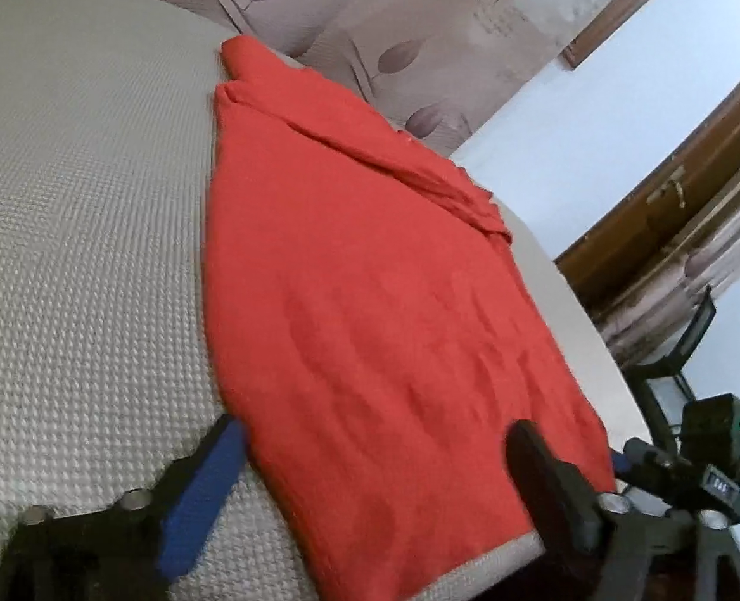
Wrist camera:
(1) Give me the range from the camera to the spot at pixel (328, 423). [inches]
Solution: 5.5
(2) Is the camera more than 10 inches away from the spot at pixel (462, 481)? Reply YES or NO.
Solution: NO.
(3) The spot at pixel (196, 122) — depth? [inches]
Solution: 8.8
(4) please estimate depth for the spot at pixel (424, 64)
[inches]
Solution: 21.7
